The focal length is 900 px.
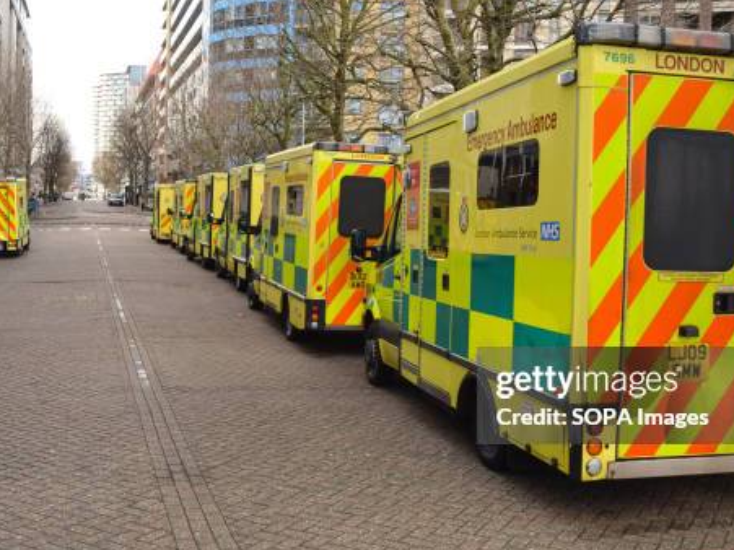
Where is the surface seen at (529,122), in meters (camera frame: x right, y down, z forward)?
(1.02, -0.95, 5.61)

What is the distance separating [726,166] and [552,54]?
119cm

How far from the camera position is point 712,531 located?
17.2 ft

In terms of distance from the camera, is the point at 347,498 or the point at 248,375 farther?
the point at 248,375

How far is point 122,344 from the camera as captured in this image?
39.5ft

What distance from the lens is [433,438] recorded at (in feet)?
24.5

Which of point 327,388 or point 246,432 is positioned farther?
point 327,388

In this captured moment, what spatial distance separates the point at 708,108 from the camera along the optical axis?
5084 mm

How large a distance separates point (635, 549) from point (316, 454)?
2.68m

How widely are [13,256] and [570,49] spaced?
2608cm

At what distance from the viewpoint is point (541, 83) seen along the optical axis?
5.45 metres

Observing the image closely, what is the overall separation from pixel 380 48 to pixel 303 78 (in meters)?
7.70

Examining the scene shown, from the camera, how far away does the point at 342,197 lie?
11594 millimetres

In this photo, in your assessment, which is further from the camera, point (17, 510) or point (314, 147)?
point (314, 147)

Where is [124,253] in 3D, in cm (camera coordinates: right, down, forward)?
(-834, -76, 3126)

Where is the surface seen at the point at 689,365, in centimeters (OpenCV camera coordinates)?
(184, 52, 511)

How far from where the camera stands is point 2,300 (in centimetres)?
1675

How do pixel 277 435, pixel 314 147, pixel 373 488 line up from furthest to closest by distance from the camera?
1. pixel 314 147
2. pixel 277 435
3. pixel 373 488

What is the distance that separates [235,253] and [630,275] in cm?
1598

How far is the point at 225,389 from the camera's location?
368 inches

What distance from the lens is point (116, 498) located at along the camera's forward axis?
18.7 ft

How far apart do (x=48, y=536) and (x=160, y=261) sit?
23.7 meters

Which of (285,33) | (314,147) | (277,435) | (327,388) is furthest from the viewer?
(285,33)
